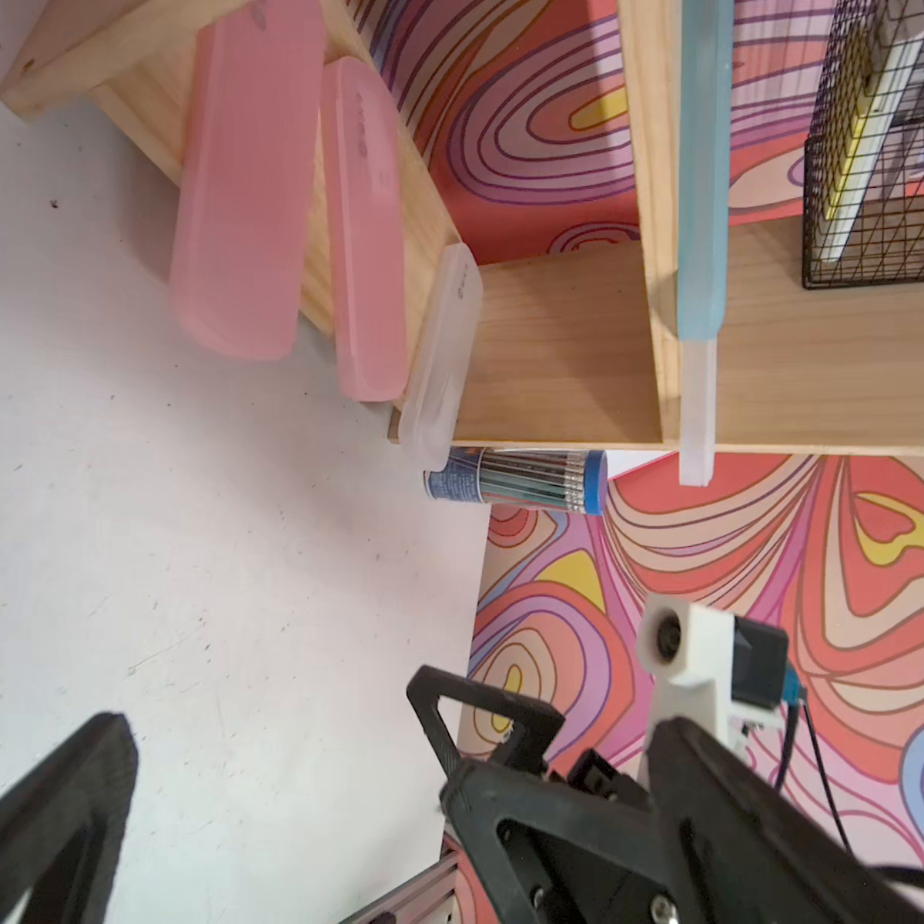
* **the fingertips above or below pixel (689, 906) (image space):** Above
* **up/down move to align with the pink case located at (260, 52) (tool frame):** Up by 5.6 inches
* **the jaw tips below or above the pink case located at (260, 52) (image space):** Below
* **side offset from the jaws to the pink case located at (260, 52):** Left by 3.0 inches
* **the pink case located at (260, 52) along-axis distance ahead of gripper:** 10.6 inches
